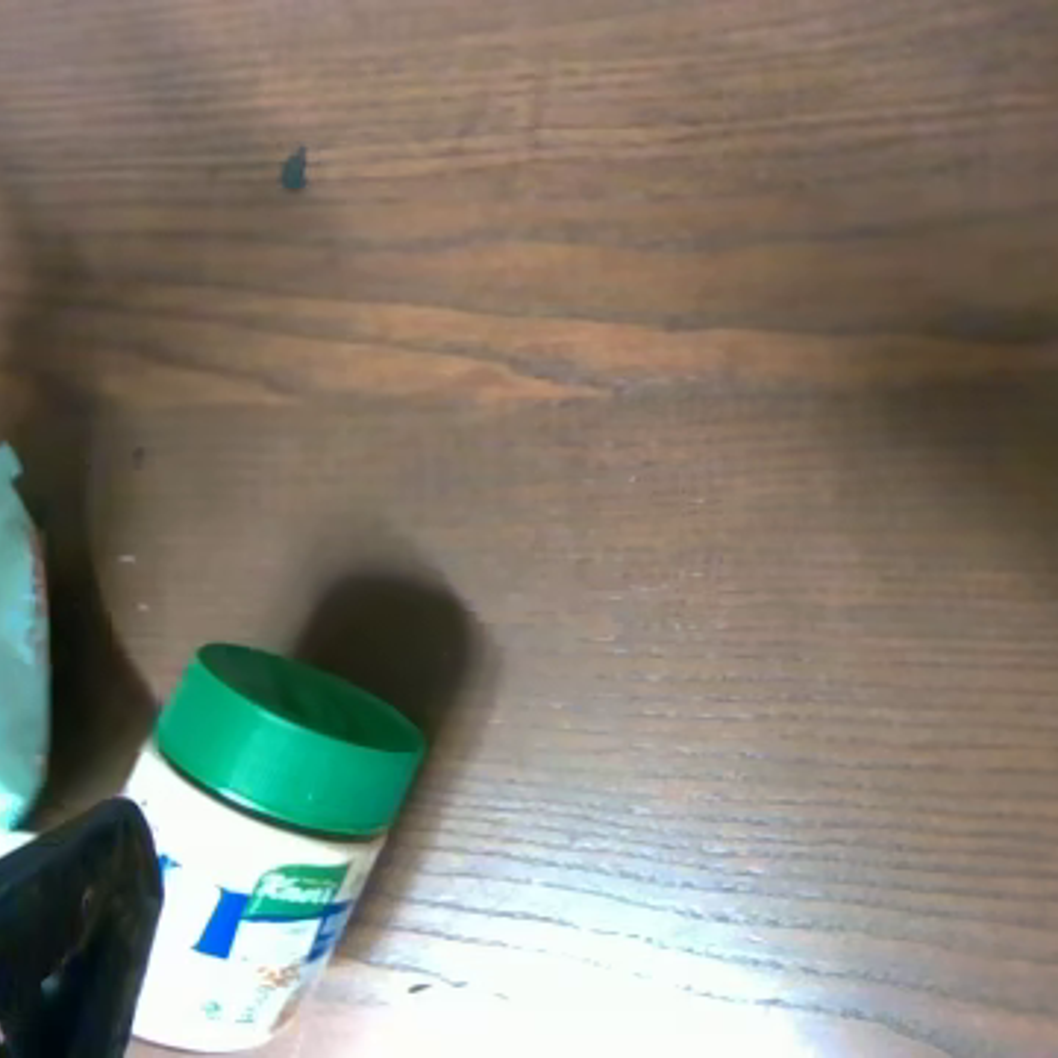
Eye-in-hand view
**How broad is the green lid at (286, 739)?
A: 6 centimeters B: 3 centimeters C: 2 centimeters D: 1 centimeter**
A

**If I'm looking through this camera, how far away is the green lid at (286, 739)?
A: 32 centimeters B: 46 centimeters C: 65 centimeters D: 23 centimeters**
D

